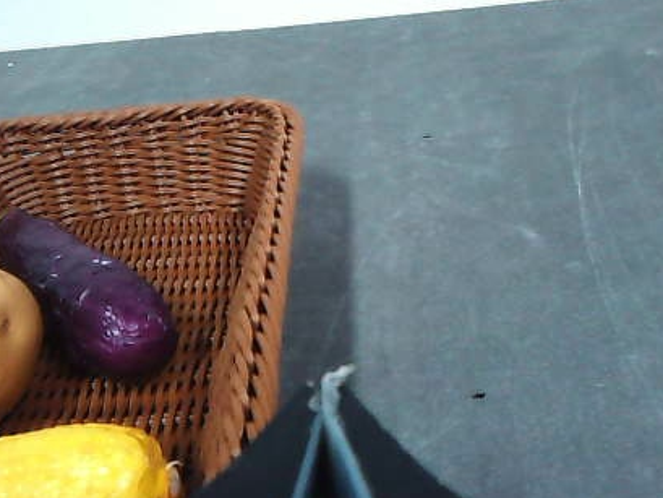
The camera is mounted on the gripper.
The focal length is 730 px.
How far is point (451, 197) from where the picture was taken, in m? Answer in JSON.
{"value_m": 0.417}

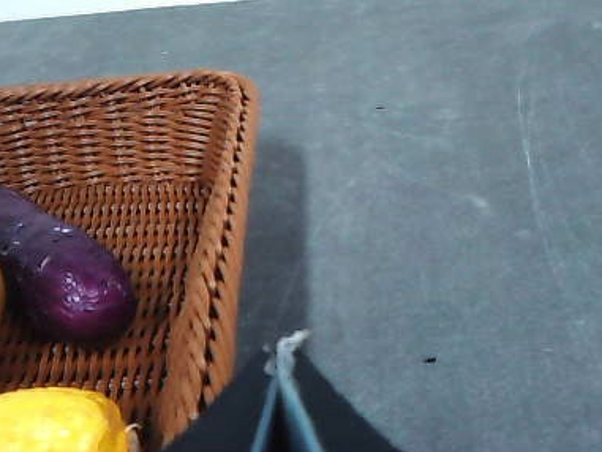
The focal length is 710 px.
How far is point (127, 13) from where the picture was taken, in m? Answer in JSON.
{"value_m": 0.712}

